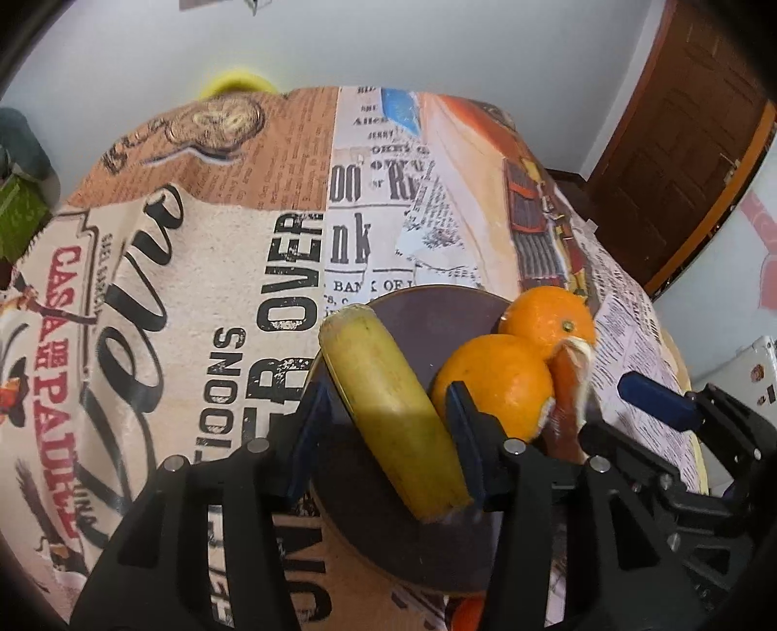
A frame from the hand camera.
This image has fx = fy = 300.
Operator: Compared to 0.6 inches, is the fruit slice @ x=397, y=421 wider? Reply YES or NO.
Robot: YES.
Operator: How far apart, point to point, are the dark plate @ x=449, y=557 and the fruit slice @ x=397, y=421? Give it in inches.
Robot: Roughly 3 inches.
